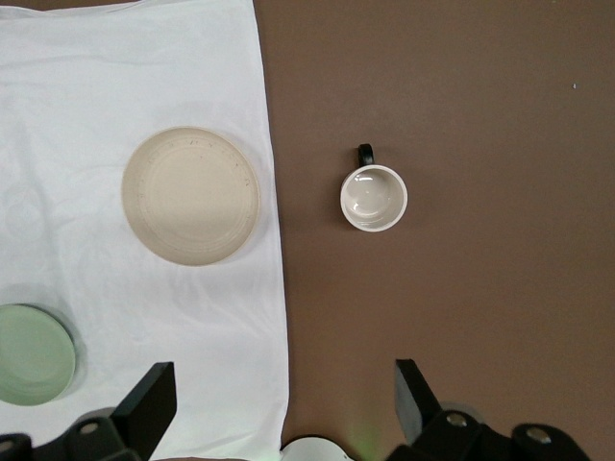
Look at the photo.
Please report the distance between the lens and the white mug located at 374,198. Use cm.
About 60.4cm from the camera.
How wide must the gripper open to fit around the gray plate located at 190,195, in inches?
That'd be about 8.9in.
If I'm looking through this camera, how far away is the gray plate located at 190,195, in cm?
I'd estimate 60.8cm.
